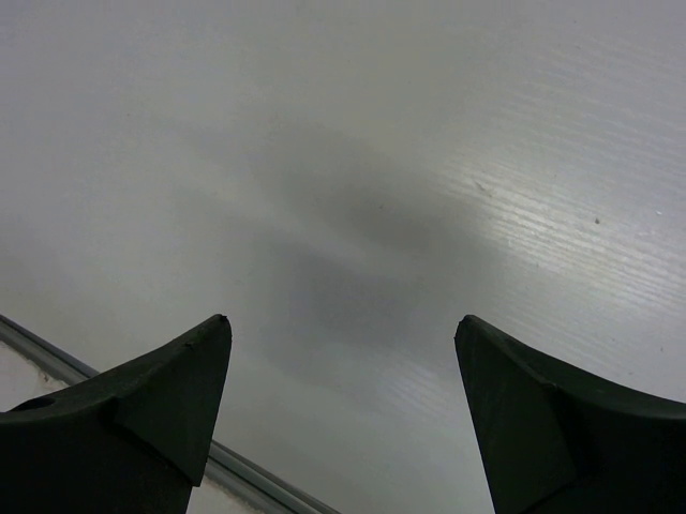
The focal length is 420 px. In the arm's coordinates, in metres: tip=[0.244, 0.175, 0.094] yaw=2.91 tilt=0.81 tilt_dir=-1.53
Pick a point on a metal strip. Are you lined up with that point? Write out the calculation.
Metal strip: pixel (241, 477)
Going straight down, the gripper lands at: (394, 282)
Offset right in the picture: about -0.109 m
Offset up in the picture: about -0.144 m
Picture right, in the arm's axes = (cos(yaw), sin(yaw)) = (cos(2.91), sin(2.91)) = (-0.973, 0.230)
Picture up, in the arm's axes = (-sin(yaw), cos(yaw)) = (-0.230, -0.973)
Move = offset right * picture right + offset up * picture up = -0.109 * (-0.973, 0.230) + (-0.144) * (-0.230, -0.973) = (0.139, 0.115) m
Goal = tip + move = (0.244, 0.175) + (0.139, 0.115) = (0.383, 0.290) m
Distance to move = sqrt(0.139^2 + 0.115^2) = 0.180 m
Lined up (within 0.02 m)? 0.180 >= 0.02, so no
